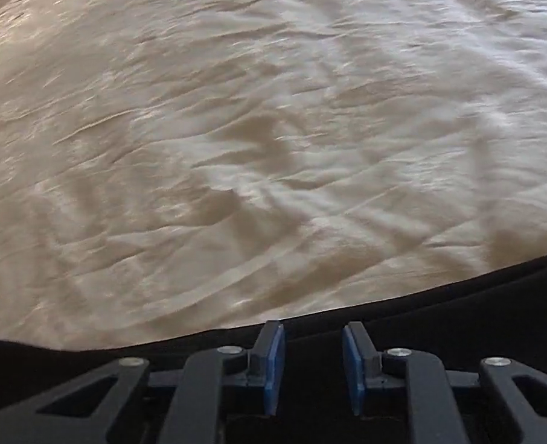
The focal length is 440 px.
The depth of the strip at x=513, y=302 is two hundred thirty-six millimetres.
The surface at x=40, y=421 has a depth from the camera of sixty-two millimetres.
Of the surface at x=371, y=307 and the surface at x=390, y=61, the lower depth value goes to the surface at x=371, y=307.
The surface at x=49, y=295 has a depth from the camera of three hundred forty-six millimetres.
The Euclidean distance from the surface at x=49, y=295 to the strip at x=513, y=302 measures three hundred forty-seven millimetres.
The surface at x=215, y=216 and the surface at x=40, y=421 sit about two hundred eighty-four millimetres from each other.
